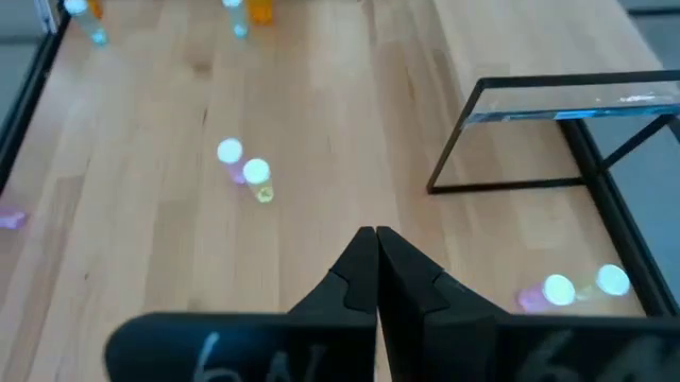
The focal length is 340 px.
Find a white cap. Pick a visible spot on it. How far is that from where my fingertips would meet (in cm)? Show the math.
Where the fingertips would meet: at (373, 247), depth ≈ 10.9 cm
White cap: at (612, 277), depth ≈ 31.1 cm
Forward = object depth - fingertip depth = 31.1 - 10.9 = 20.2 cm
Right of the fingertips ≈ 24.0 cm
Down from the fingertips ≈ 6.3 cm
Distance = sqrt(forward^2 + right^2 + down^2) = sqrt(20.2^2 + 24.0^2 + 6.3^2) = 32.0 cm
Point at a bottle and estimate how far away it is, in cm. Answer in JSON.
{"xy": [100, 36], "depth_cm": 51.5}
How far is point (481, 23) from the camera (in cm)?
34.1
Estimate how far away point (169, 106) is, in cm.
47.0
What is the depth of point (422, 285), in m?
0.069
